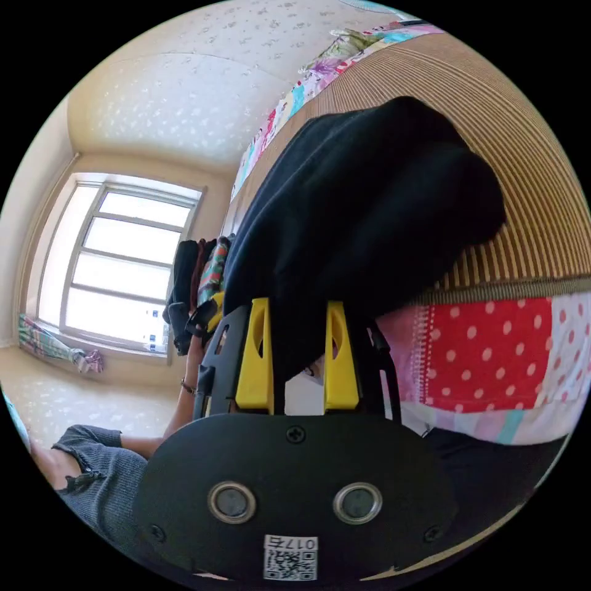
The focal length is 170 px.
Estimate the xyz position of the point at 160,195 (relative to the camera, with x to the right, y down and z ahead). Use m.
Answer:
(-1.392, -1.102, 1.242)

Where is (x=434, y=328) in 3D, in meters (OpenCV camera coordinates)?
(0.083, 0.016, 0.083)

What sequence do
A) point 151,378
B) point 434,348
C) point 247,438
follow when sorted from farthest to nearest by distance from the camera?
point 151,378, point 434,348, point 247,438

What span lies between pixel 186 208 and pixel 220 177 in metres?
0.479

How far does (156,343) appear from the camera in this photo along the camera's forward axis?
1.192 m

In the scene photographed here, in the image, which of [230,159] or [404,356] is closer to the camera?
[404,356]

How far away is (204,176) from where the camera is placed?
1330mm

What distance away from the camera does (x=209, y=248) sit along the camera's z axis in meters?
0.683

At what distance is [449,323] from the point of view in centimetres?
7.5

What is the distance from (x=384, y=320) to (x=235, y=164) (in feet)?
6.302

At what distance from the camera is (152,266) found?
1.253m

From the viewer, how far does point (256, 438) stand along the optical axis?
0.043 meters

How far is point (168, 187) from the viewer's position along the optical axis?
1.205 meters

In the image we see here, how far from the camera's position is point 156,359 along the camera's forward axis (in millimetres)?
1132

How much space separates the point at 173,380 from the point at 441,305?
1748 millimetres

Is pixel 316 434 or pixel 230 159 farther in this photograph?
pixel 230 159

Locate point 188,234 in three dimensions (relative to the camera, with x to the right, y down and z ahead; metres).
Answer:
(-0.963, -0.611, 1.302)

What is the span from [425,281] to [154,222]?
2.034m

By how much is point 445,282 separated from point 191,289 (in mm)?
767

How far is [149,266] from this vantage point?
1.236 metres

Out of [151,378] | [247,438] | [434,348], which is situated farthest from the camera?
[151,378]
